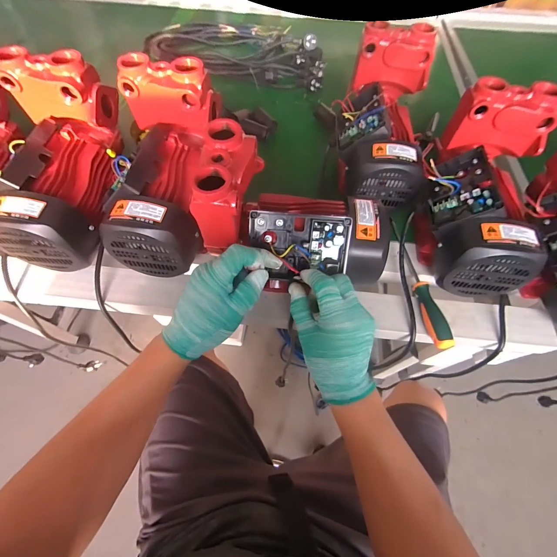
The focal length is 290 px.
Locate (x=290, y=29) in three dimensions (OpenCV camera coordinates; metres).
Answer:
(0.032, -0.681, 0.780)

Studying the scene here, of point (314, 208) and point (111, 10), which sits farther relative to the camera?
point (111, 10)

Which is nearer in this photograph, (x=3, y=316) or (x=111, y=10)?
(x=3, y=316)

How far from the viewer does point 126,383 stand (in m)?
0.295

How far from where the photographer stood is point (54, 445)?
268 mm

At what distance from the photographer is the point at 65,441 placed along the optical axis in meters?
0.268

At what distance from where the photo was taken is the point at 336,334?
300 millimetres

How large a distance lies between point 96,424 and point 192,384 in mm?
280

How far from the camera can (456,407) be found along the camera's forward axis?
3.365 ft

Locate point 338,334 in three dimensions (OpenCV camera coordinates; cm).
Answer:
(6.3, 5.9, 29.9)

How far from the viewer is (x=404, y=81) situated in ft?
1.629

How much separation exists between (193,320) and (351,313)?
169 millimetres

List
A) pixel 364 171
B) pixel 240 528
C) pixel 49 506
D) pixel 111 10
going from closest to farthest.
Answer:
pixel 49 506 → pixel 240 528 → pixel 364 171 → pixel 111 10

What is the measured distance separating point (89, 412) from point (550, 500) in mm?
1358

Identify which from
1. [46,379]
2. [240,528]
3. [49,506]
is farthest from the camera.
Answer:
[46,379]

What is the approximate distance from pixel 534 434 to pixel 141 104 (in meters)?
1.469

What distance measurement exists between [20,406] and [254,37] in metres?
1.657

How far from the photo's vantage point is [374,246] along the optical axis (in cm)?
36.1

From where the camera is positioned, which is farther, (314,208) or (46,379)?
(46,379)

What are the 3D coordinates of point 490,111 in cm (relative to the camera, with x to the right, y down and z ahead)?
(28.6, -22.5, 38.5)

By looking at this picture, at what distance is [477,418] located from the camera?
1011 mm

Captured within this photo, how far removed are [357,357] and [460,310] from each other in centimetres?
24.4

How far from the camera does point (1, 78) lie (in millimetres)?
367
